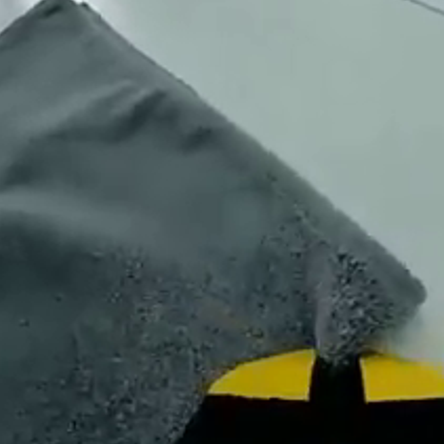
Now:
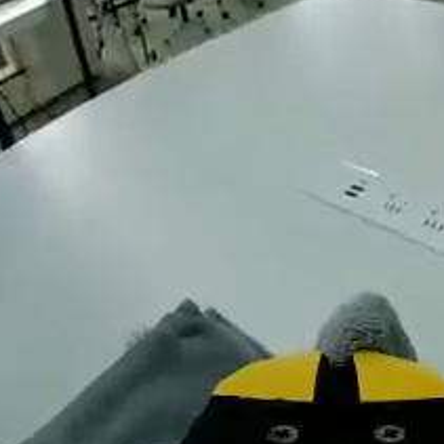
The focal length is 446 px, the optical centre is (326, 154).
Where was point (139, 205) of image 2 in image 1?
[141, 6]
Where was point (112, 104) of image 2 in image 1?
out of view
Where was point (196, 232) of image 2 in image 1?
[214, 26]
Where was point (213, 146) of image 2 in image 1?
out of view
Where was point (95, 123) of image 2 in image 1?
out of view
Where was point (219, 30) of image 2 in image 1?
out of view
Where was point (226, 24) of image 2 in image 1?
out of view
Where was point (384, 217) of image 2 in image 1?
out of view
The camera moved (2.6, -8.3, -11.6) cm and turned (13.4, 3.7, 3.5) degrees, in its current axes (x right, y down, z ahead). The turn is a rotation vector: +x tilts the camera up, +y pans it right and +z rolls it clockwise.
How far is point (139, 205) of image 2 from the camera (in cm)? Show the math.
Same point in image 1: (141, 6)
Lens distortion: too large to triangulate
Depth by eye ≈ 42.3 cm
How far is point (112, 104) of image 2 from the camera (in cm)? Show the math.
Same point in image 1: out of view, so can't triangulate
Depth by eye ≈ 62.7 cm
